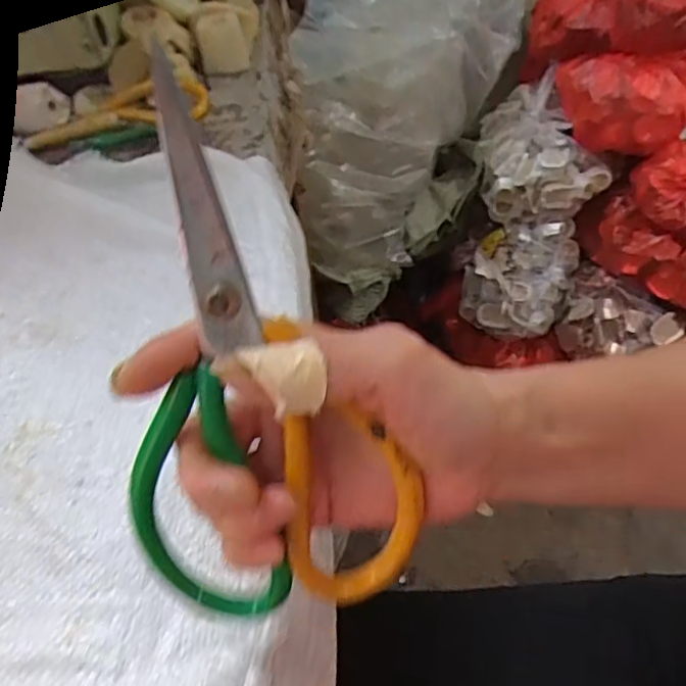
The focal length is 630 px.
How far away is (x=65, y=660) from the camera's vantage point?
0.831ft

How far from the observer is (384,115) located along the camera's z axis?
96.1 centimetres

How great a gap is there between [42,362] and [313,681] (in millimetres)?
228

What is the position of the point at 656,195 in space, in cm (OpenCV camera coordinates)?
(47.2, -22.2, 94.1)

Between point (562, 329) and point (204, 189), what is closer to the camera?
point (204, 189)

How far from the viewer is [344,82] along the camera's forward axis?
3.185 feet

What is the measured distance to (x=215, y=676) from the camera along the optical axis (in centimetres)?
24.3

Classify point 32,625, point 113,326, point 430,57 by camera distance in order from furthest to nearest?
1. point 430,57
2. point 113,326
3. point 32,625

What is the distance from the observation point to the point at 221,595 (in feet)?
0.783

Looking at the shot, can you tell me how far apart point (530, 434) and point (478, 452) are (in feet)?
0.084

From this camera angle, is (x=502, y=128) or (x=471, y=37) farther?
(x=502, y=128)

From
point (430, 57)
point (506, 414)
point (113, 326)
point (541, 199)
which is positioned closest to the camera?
point (506, 414)

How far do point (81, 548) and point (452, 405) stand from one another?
7.47 inches

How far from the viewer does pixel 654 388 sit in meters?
0.242

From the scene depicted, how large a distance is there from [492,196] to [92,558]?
36.74 inches

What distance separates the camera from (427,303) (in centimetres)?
122.4

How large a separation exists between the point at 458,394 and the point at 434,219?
91.4 cm

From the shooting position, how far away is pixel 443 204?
107.8 centimetres

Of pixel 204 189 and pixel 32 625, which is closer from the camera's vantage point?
pixel 204 189

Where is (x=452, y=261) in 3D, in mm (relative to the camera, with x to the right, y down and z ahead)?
(215, -159, 1226)

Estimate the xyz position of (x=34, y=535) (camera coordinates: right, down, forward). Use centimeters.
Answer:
(-14.4, 9.0, 29.2)

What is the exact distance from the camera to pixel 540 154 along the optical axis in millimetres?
1011

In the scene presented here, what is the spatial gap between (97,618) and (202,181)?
19.1 centimetres
